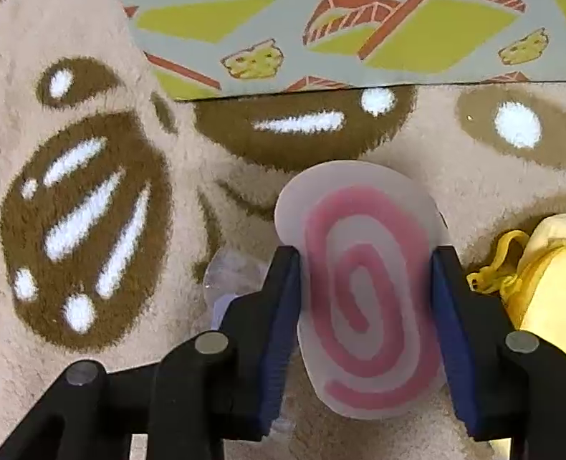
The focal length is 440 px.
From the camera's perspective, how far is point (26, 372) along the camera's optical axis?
0.639ft

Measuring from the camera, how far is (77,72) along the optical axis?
0.751 feet

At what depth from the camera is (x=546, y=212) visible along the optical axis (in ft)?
0.604

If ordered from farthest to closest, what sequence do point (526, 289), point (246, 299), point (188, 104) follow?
1. point (188, 104)
2. point (526, 289)
3. point (246, 299)

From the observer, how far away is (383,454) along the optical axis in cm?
16.8

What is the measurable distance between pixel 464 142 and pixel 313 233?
0.387 feet

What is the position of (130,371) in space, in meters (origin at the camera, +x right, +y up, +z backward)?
(-0.032, -0.030, -0.086)

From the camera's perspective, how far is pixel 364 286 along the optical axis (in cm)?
11.9

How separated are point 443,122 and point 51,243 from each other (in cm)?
20.8

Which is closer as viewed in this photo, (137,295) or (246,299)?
(246,299)

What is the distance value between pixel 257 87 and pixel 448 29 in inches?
3.68

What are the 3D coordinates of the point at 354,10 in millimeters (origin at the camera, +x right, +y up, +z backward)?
(25, 83, -151)

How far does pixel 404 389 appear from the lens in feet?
0.379

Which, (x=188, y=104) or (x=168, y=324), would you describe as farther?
(x=188, y=104)

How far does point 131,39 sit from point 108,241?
116 millimetres

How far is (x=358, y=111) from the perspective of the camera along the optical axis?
0.208 meters

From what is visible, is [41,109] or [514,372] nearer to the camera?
[514,372]

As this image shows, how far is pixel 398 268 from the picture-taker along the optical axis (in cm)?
11.7

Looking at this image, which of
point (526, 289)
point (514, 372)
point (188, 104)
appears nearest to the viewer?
point (514, 372)

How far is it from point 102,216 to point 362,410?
0.155m

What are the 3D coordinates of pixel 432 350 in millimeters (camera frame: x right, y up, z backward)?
(40, -34, -115)

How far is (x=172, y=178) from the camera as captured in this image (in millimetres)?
211
